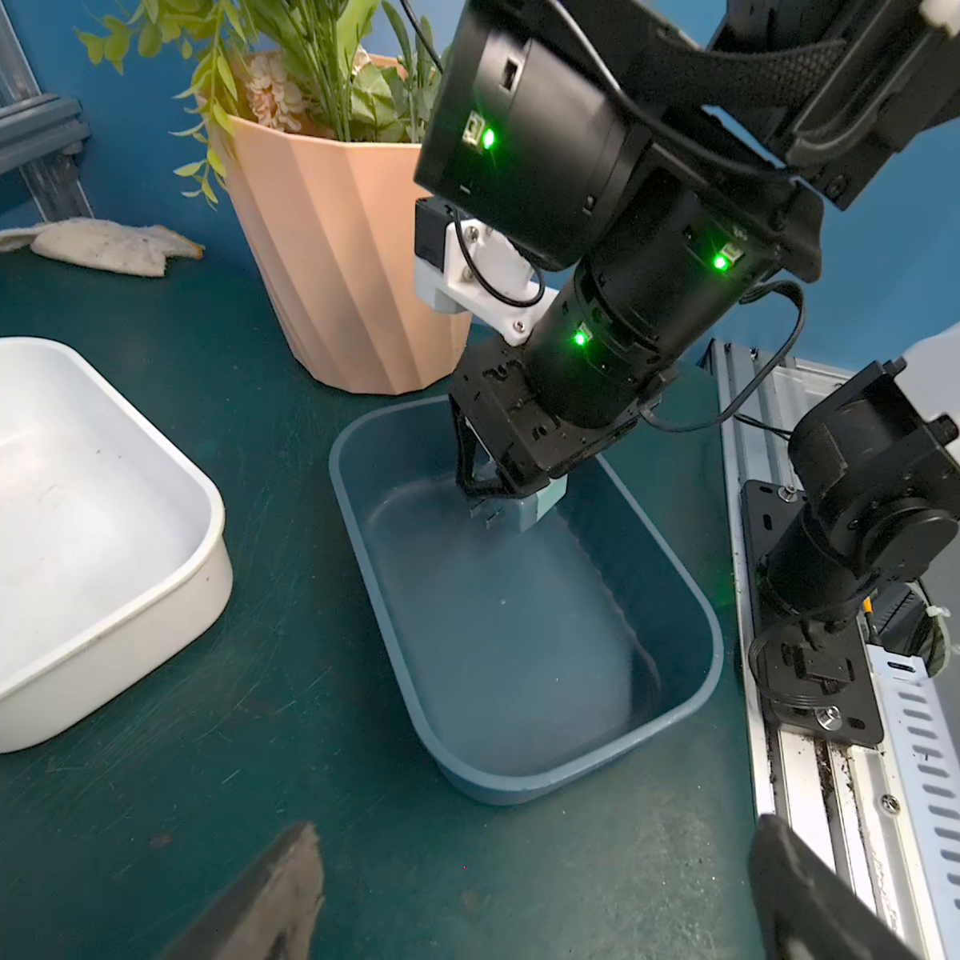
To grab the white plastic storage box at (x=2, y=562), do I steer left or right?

left

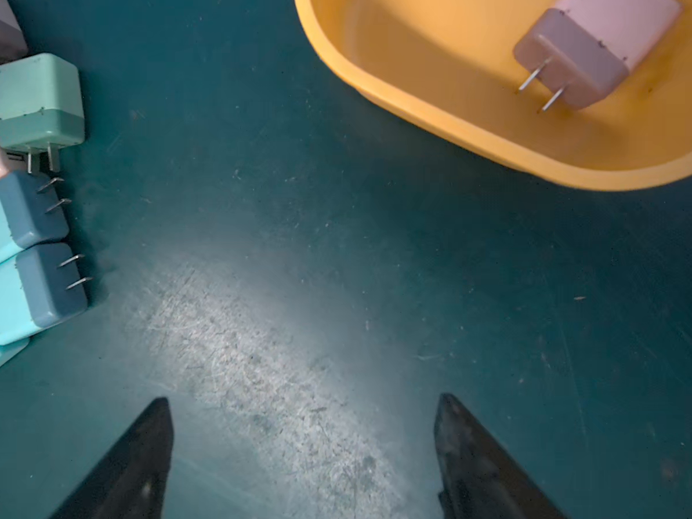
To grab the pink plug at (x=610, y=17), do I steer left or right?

right

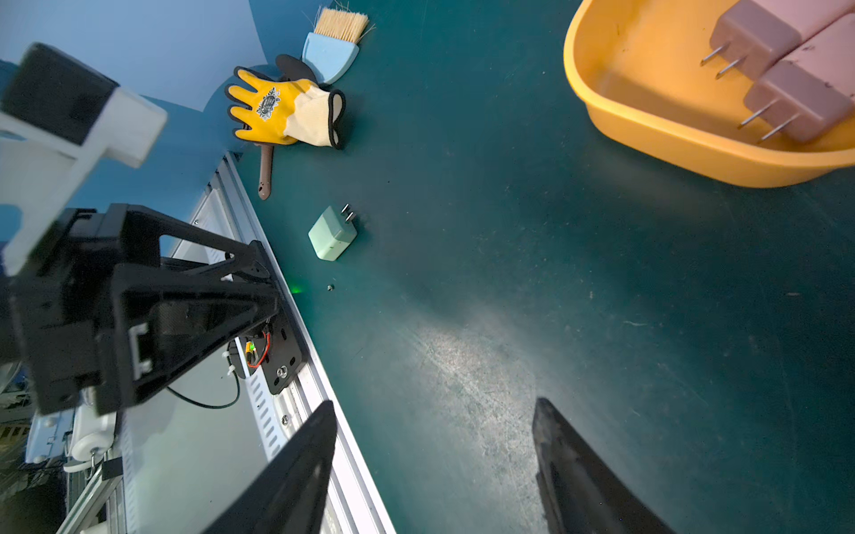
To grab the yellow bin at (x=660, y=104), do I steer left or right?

right

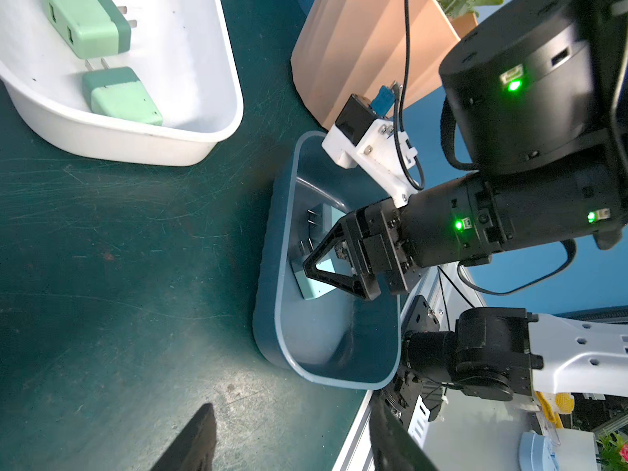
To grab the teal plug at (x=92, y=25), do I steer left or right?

left

